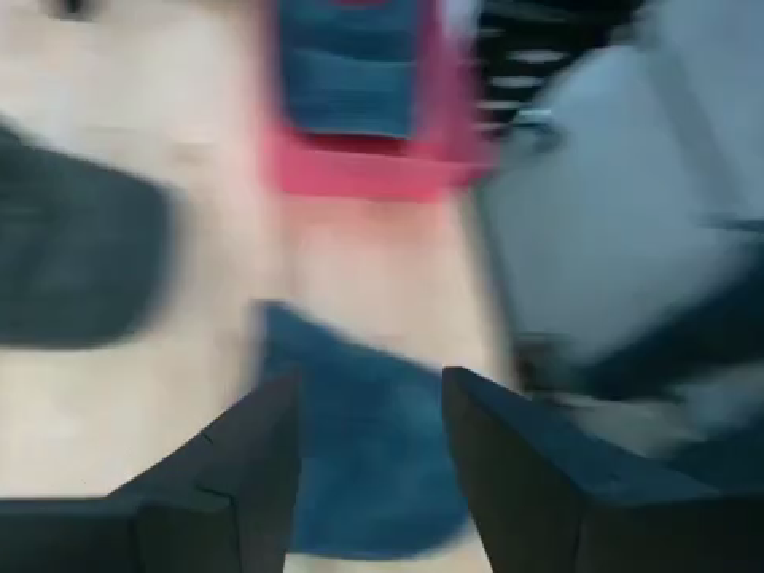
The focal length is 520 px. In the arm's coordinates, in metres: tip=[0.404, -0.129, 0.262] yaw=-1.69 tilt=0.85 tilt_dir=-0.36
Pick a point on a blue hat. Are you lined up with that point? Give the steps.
Blue hat: pixel (363, 478)
Going straight down, the gripper lands at: (228, 497)
Gap right in the image ≈ 0.076 m
Gap up in the image ≈ 0.009 m
Image right, in the arm's axes = (cos(yaw), sin(yaw)) = (cos(-1.69), sin(-1.69)) = (-0.119, -0.993)
Image up, in the arm's axes = (-sin(yaw), cos(yaw)) = (0.993, -0.119)
Move = gap right × image right + gap up × image up = 0.076 × (-0.119, -0.993) + 0.009 × (0.993, -0.119) = (0.000, -0.077) m
Target = tip + move = (0.404, -0.129) + (0.000, -0.077) = (0.404, -0.206) m
Length of the move = √(0.000² + (-0.077)²) = 0.077 m
Lined up (within 0.02 m)? 0.077 ≥ 0.02, so no
